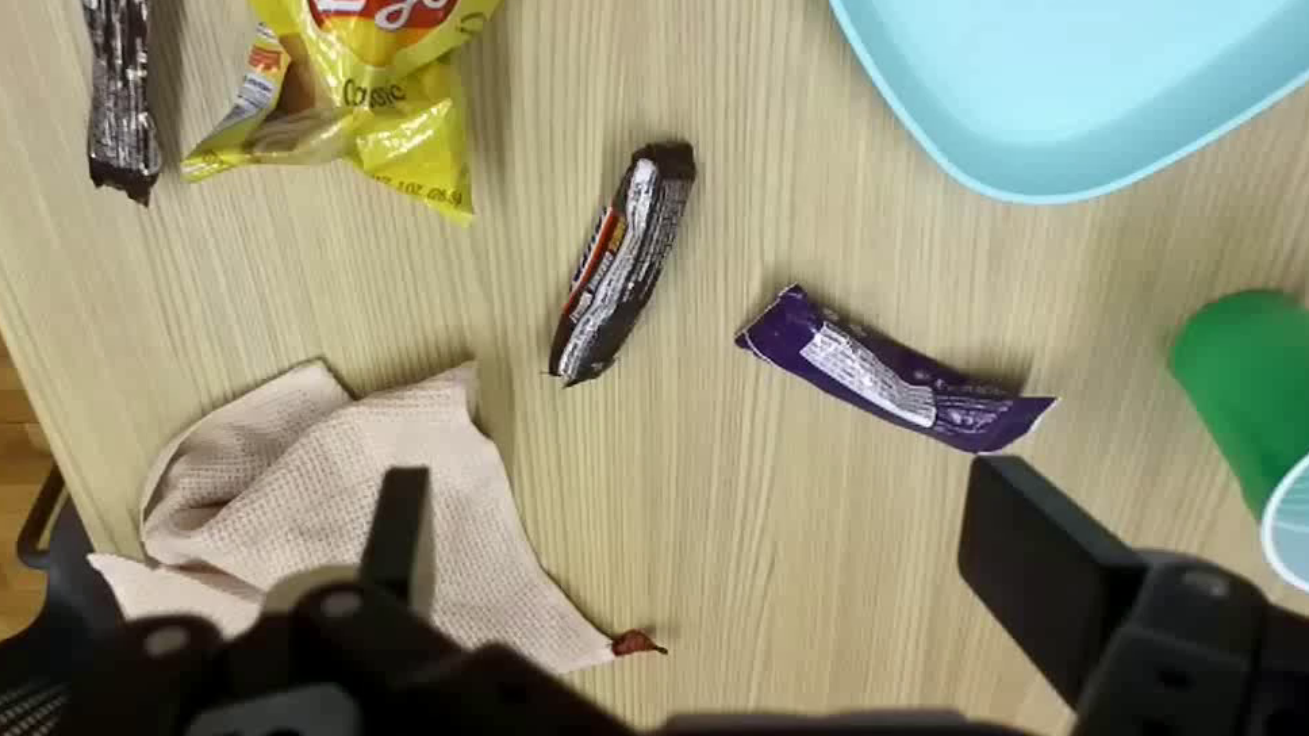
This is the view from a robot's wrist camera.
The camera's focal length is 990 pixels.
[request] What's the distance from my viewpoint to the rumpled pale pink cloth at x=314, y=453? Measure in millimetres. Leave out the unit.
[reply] 522
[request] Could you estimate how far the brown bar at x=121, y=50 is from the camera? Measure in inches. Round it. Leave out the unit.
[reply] 16
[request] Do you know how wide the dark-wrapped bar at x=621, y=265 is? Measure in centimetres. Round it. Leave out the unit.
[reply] 4
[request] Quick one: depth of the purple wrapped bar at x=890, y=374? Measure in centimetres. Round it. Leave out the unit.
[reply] 46
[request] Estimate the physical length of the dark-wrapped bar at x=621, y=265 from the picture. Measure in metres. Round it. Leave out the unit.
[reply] 0.12
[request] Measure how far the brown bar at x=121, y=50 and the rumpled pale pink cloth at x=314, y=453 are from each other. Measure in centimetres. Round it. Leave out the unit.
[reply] 21
